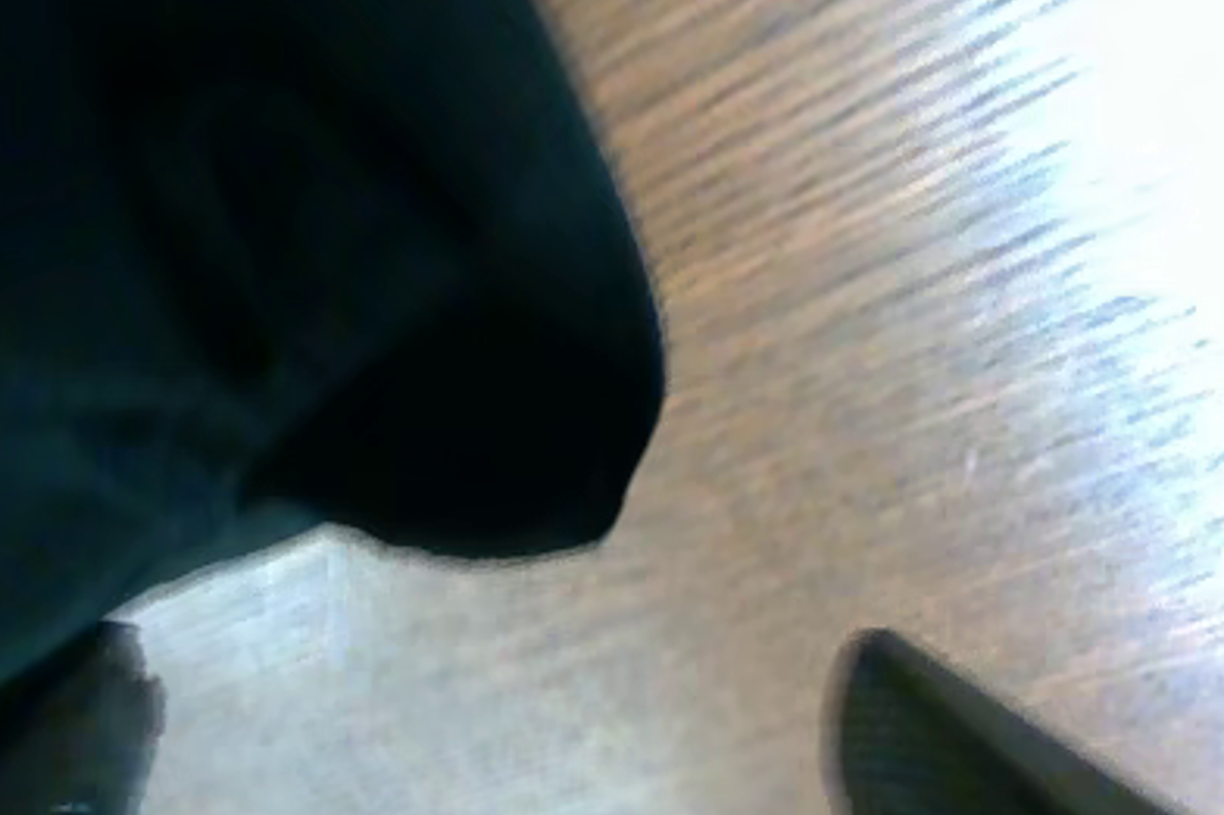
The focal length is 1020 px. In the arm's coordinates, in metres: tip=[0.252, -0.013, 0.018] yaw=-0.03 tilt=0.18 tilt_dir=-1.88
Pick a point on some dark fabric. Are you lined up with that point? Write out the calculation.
Dark fabric: at (70, 257)
Spot straight below the gripper: (500, 454)
Error right in the image ≈ -0.041 m
Error up in the image ≈ 0.032 m
Image right, in the arm's axes = (cos(yaw), sin(yaw)) = (cos(-0.03), sin(-0.03)) = (1.000, -0.030)
Image up, in the arm's axes = (-sin(yaw), cos(yaw)) = (0.030, 1.000)
Move = error right · image right + error up · image up = -0.041 · (1.000, -0.030) + 0.032 · (0.030, 1.000) = (-0.040, 0.033) m
New position = tip + move = (0.252, -0.013) + (-0.040, 0.033) = (0.212, 0.020) m
Length of the move = √((-0.040)² + 0.033²) = 0.052 m
Lined up (within 0.02 m)? 0.052 ≥ 0.02, so no
